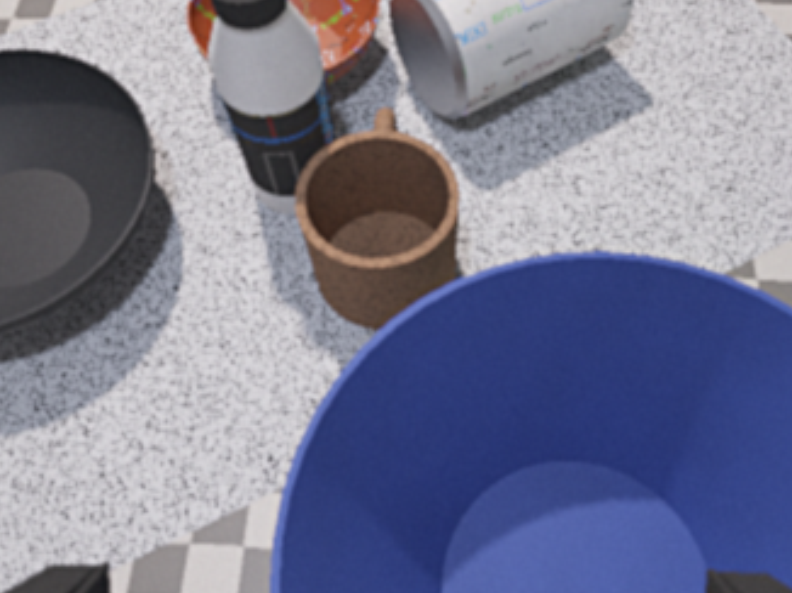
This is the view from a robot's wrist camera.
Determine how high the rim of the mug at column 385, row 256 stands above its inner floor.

0.058 meters

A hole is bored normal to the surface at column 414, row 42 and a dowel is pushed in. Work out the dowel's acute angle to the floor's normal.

90 deg

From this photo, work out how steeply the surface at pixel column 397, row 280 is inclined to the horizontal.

90 deg

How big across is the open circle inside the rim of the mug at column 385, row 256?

0.063 meters

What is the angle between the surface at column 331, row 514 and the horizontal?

61 deg

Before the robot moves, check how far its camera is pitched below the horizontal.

62 deg

